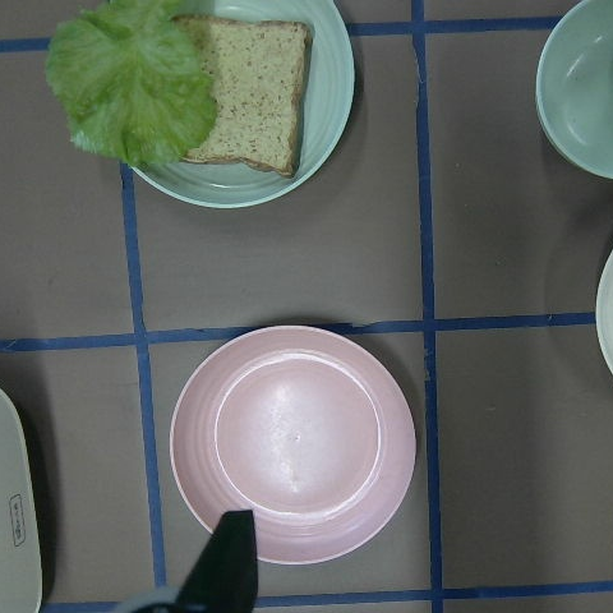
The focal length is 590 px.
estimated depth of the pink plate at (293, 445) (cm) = 51.0
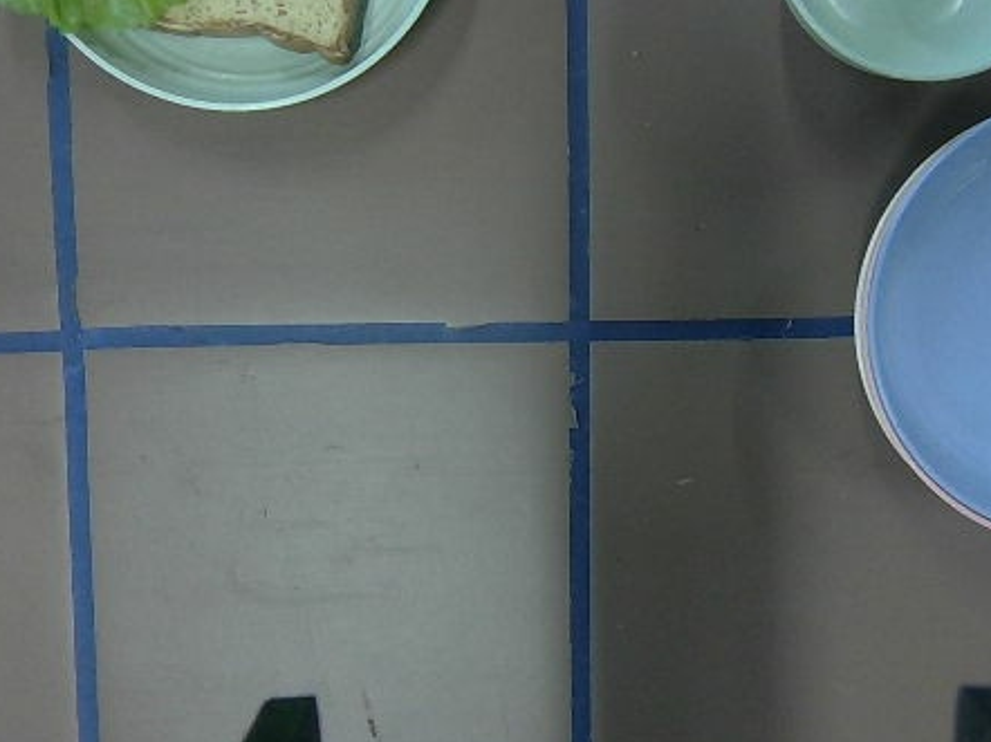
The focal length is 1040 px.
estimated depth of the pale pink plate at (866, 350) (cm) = 47.4
